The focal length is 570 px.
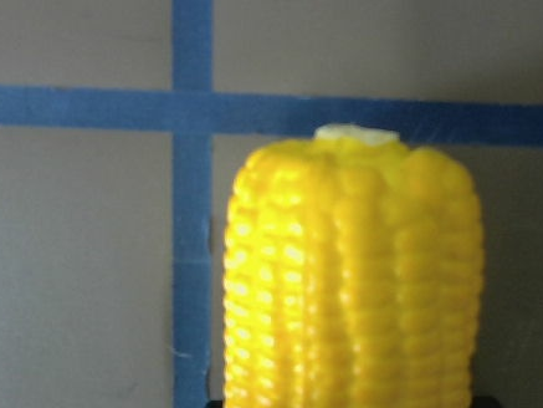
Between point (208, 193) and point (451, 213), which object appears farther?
point (208, 193)

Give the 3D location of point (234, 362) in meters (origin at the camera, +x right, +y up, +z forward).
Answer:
(-0.007, -0.030, 0.110)

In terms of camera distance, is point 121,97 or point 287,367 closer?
point 287,367

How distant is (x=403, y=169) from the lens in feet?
0.32

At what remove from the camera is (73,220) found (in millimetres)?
151

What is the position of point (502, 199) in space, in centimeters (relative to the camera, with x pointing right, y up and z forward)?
(5.6, 0.1, 13.6)

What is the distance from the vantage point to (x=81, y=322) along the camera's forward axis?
15.5 centimetres

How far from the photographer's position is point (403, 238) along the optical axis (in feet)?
0.31

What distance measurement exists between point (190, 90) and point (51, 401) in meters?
0.09

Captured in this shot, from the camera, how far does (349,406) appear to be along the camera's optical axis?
98 mm

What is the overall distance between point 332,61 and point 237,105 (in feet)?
0.08

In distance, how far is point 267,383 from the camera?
103 mm

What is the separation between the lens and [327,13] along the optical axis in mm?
135

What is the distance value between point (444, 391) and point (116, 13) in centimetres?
11.2

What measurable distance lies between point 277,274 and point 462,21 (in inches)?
3.03

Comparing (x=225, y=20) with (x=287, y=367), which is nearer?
(x=287, y=367)

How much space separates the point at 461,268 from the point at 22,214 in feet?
0.36

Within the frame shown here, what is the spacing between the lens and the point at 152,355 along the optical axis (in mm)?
154

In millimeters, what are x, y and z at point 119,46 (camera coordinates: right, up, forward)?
(-37, 38, 143)

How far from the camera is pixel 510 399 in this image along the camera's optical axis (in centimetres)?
14.3
